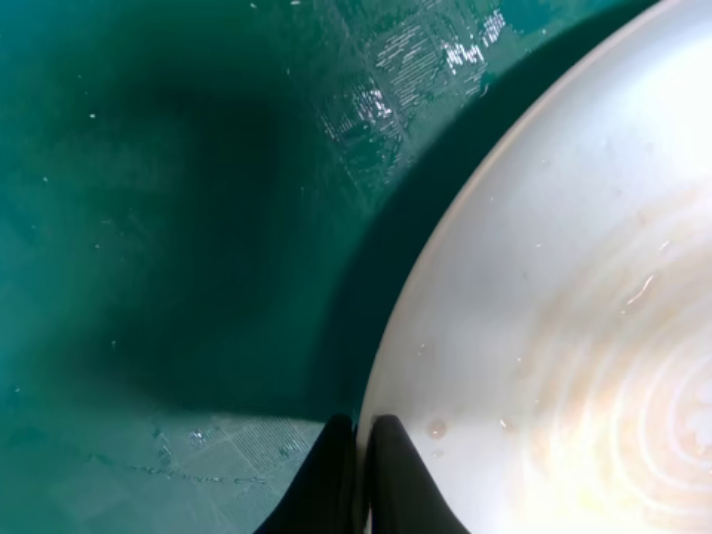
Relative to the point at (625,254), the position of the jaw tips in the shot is lower.
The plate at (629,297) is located 6 cm from the end effector's fingertips.
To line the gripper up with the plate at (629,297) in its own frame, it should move 6 cm to the right and 2 cm up.
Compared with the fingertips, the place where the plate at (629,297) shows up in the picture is higher.
